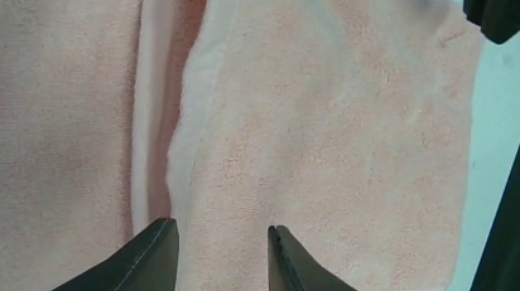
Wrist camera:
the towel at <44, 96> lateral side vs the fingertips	left
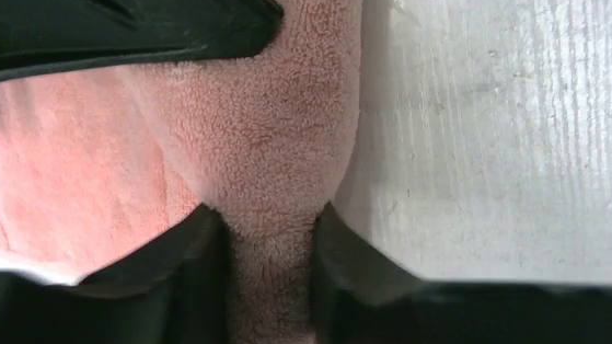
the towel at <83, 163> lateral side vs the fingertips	left
